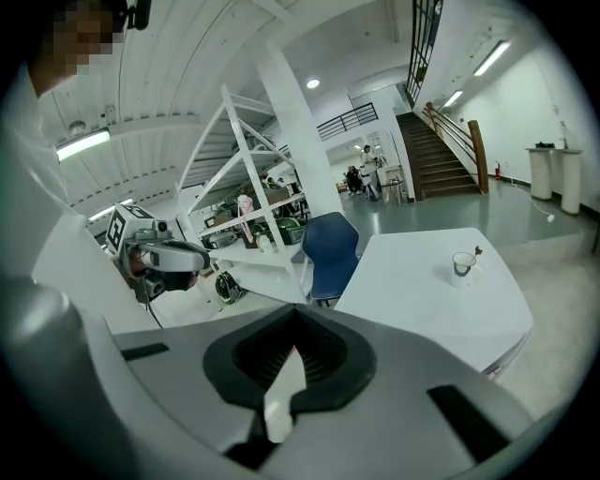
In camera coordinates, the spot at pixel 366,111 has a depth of 4.7 meters.
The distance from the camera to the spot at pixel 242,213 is 1.2 meters.
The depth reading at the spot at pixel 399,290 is 0.4 meters.
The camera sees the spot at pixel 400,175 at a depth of 2.5 meters.
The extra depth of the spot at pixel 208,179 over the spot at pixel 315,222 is 1.0 meters.
